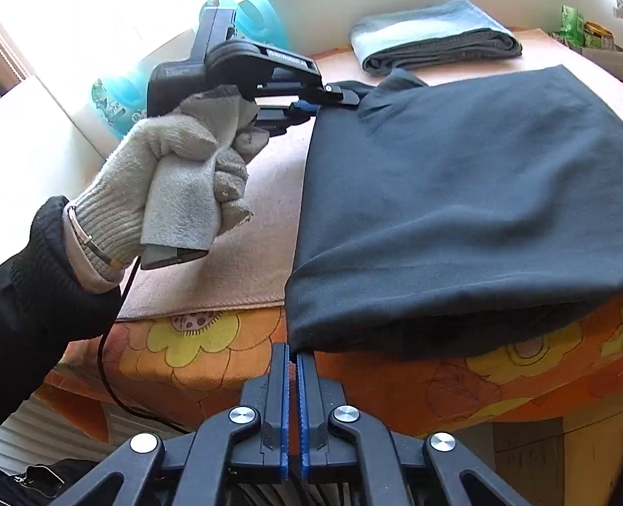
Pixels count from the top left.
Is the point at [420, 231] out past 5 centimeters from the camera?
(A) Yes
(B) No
A
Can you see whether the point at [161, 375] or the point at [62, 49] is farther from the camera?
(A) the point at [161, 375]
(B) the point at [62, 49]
B
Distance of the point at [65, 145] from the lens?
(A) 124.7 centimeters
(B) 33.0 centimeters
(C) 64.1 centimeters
C
